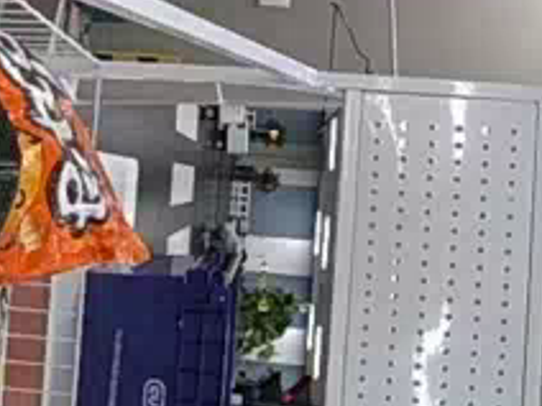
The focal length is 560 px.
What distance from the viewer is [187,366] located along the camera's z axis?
1.16 meters

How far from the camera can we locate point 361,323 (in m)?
0.55

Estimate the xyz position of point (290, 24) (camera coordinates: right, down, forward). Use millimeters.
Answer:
(72, -717, 2197)

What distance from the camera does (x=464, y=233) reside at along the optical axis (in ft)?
1.80

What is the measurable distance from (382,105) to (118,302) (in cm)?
81.3

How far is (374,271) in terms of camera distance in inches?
21.38

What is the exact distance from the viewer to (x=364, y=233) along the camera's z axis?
1.774 feet

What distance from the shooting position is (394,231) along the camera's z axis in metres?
0.54

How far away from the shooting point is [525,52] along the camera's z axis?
2149 mm

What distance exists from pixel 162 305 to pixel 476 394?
2.372 ft

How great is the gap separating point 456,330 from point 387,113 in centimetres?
21.7

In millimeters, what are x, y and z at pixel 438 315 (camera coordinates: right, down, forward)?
(156, 105, 553)

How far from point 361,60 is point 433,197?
1.74 meters

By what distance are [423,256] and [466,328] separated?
0.264 ft

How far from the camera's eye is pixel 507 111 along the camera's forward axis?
547mm

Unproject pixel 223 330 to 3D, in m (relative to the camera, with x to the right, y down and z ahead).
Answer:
(-0.100, 0.260, 1.146)

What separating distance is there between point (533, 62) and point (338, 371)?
1.96 m

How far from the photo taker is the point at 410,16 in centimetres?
215.9
